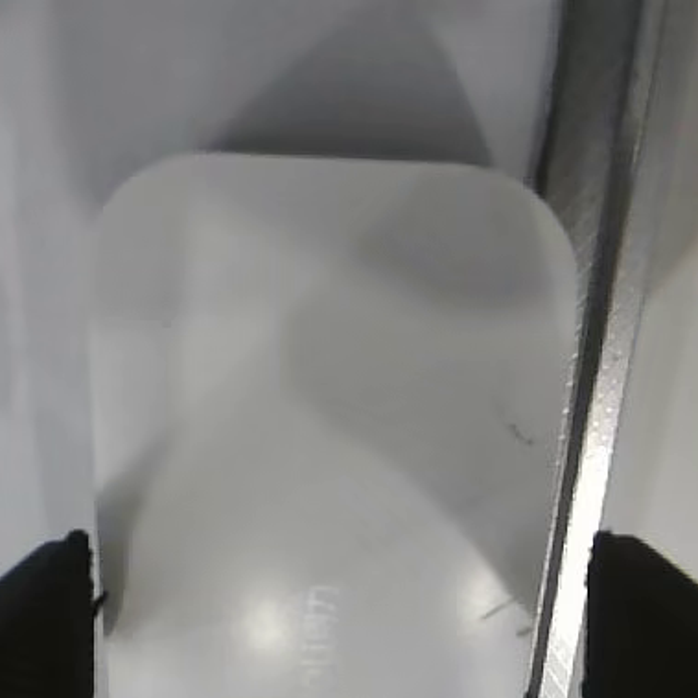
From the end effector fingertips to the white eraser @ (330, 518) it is 1 centimetre.
